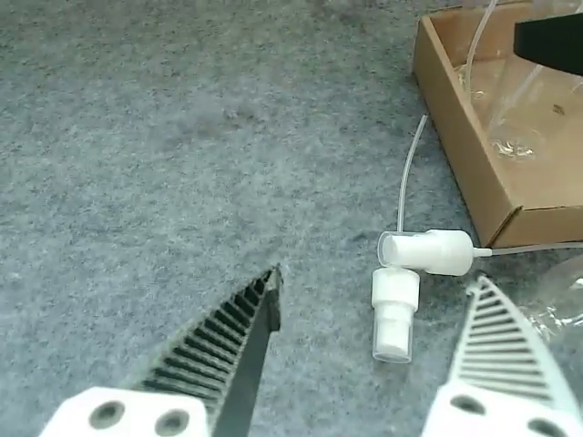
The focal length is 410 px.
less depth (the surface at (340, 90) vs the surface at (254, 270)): The surface at (254, 270).
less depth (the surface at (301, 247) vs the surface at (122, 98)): The surface at (301, 247).
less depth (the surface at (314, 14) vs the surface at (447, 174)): The surface at (447, 174).
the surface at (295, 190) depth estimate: 24.8 centimeters.
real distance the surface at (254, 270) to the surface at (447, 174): 12.8 centimeters.
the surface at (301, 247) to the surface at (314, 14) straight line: 21.3 centimeters.
